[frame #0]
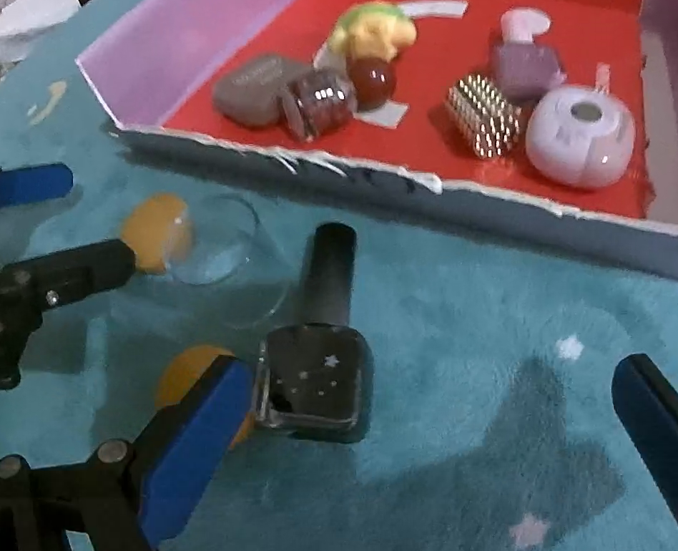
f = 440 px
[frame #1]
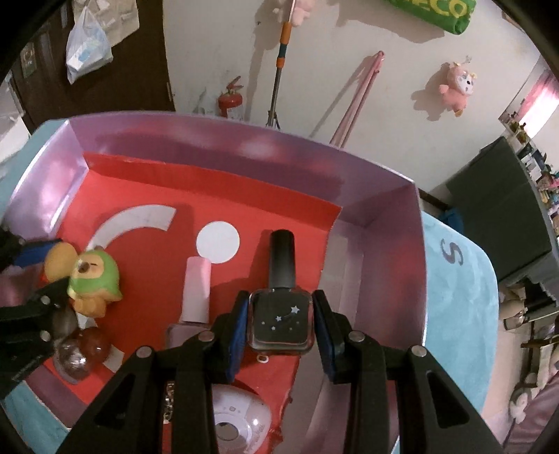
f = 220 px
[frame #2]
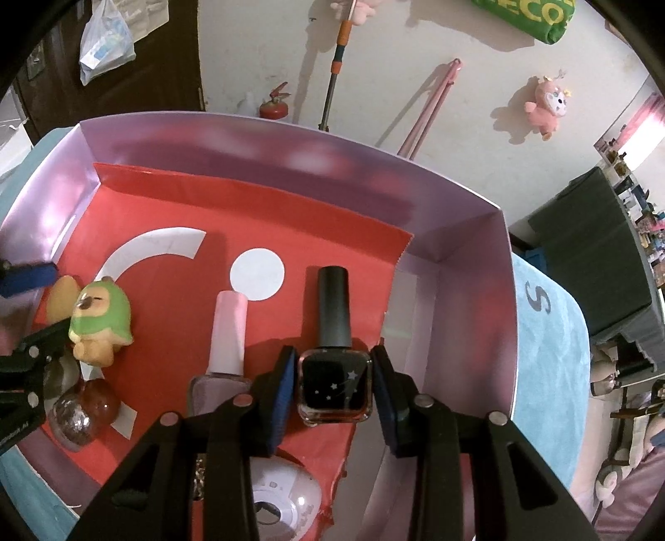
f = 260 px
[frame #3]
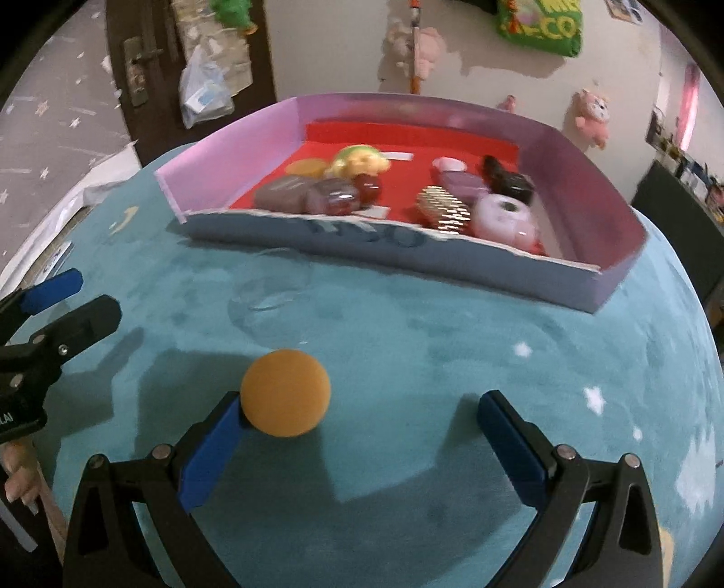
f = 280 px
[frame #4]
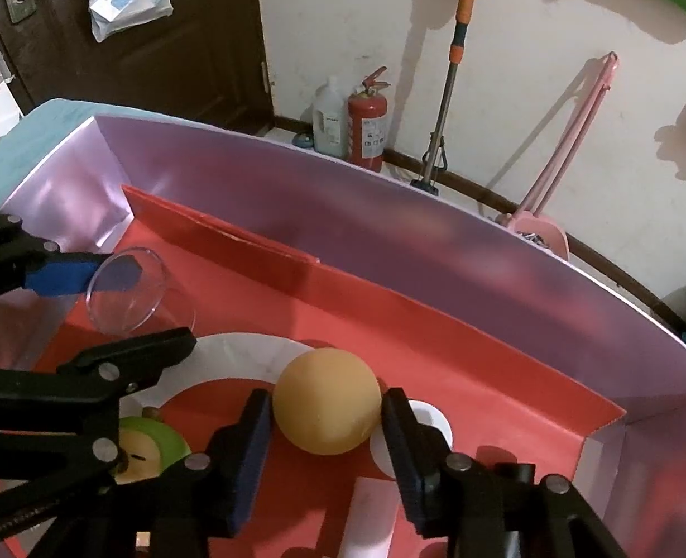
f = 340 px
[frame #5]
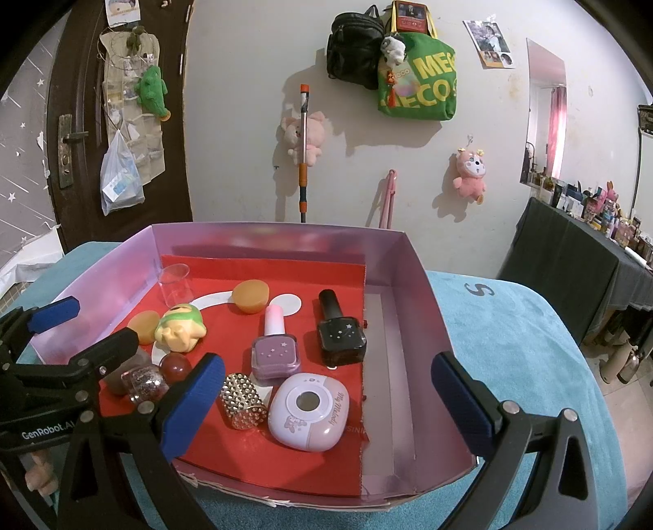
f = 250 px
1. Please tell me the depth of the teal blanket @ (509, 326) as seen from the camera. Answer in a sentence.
Relative to the camera, the teal blanket @ (509, 326) sits at a depth of 22.2 centimeters.
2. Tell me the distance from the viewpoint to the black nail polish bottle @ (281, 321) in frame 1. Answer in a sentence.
The black nail polish bottle @ (281, 321) in frame 1 appears at a camera distance of 10.3 centimeters.
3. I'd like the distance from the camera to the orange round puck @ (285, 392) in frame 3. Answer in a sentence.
The depth of the orange round puck @ (285, 392) in frame 3 is 10.1 centimeters.
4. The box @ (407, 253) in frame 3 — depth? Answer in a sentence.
The box @ (407, 253) in frame 3 has a depth from the camera of 14.2 centimeters.
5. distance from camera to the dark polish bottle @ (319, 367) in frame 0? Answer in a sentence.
Relative to the camera, the dark polish bottle @ (319, 367) in frame 0 sits at a depth of 13.1 centimeters.
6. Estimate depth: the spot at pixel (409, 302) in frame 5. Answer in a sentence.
Relative to the camera, the spot at pixel (409, 302) in frame 5 sits at a depth of 20.1 centimeters.
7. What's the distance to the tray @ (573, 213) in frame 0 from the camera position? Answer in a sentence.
The tray @ (573, 213) in frame 0 appears at a camera distance of 11.6 centimeters.
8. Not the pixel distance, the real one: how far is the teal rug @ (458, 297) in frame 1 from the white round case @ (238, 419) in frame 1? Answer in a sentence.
The vector from the teal rug @ (458, 297) in frame 1 to the white round case @ (238, 419) in frame 1 has a length of 23.0 centimeters.
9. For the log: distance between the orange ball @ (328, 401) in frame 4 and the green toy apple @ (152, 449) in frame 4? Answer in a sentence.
Measured point to point, the orange ball @ (328, 401) in frame 4 and the green toy apple @ (152, 449) in frame 4 are 6.1 centimeters apart.
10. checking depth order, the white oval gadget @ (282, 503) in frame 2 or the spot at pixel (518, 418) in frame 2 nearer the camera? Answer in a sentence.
Of the spot at pixel (518, 418) in frame 2 and the white oval gadget @ (282, 503) in frame 2, the one nearer the lens is the white oval gadget @ (282, 503) in frame 2.
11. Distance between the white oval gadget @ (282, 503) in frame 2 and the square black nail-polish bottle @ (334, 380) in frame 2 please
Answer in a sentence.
The white oval gadget @ (282, 503) in frame 2 and the square black nail-polish bottle @ (334, 380) in frame 2 are 6.3 centimeters apart.
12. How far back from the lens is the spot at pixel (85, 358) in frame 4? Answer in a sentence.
The range from the camera to the spot at pixel (85, 358) in frame 4 is 8.0 centimeters.
